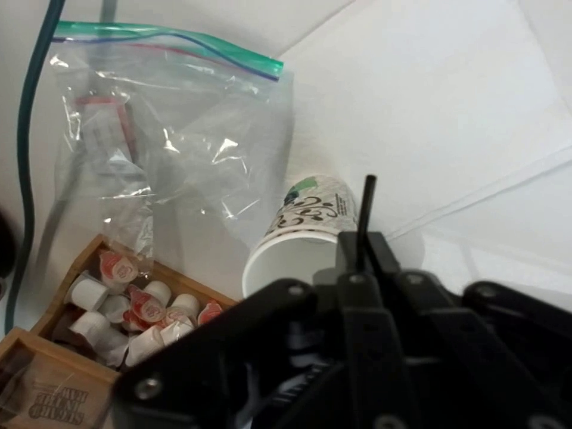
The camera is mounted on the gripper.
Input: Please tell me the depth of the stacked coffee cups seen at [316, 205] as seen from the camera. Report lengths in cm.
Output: 30.5 cm.
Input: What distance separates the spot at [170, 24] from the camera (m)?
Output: 0.332 m.
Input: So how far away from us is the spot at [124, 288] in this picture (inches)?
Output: 16.7 in.
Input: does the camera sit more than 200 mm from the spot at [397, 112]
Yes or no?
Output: Yes.
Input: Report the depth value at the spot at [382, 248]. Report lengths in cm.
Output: 15.2 cm.
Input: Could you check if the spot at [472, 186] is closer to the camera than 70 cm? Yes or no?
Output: Yes.
